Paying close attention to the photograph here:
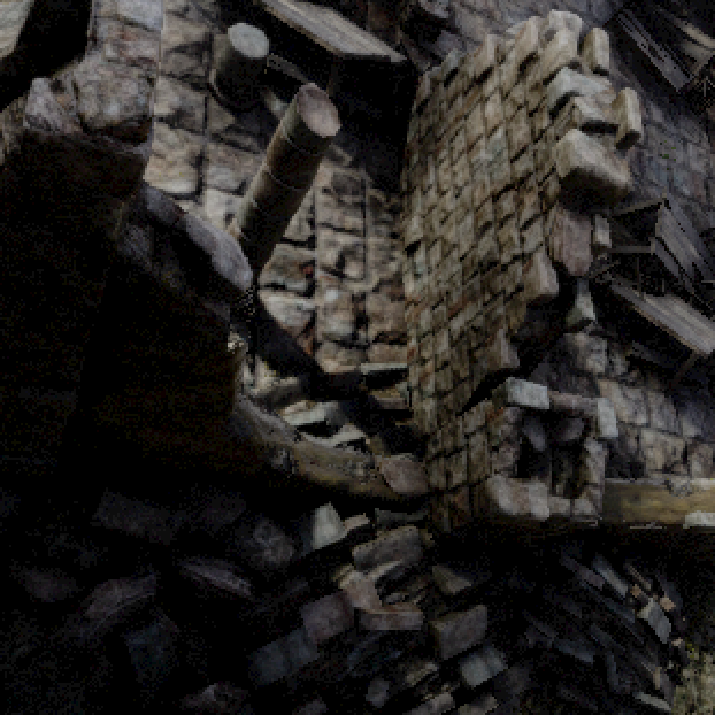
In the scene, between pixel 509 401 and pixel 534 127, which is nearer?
pixel 509 401

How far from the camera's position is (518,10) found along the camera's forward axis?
16.5m

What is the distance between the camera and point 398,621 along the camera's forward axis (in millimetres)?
7857

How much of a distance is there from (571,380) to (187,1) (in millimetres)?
8328

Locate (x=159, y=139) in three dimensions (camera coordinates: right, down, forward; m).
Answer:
(-2.67, -2.85, 11.05)

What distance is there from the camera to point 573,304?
27.9ft

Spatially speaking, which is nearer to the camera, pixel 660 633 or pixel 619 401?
pixel 660 633

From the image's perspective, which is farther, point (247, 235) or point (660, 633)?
point (660, 633)

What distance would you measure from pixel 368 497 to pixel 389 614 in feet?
4.58

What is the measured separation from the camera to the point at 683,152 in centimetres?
1717

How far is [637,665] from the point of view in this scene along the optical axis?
971 centimetres

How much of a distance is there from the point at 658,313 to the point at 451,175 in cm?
497

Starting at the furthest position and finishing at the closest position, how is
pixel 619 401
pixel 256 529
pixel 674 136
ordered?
1. pixel 674 136
2. pixel 619 401
3. pixel 256 529

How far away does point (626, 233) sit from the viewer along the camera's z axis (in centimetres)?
1388

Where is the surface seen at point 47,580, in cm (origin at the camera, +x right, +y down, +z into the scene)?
(-286, 210, 673)

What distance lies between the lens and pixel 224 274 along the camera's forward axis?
5.08 metres

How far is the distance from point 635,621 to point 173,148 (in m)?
9.39

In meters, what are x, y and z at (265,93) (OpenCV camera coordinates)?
(-1.35, -3.86, 12.27)

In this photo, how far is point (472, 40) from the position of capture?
1529 cm

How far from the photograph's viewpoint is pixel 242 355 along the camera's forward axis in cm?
580

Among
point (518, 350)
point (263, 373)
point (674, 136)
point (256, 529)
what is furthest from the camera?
point (674, 136)

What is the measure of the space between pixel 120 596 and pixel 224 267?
3.57 metres

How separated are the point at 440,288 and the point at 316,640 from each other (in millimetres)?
5193
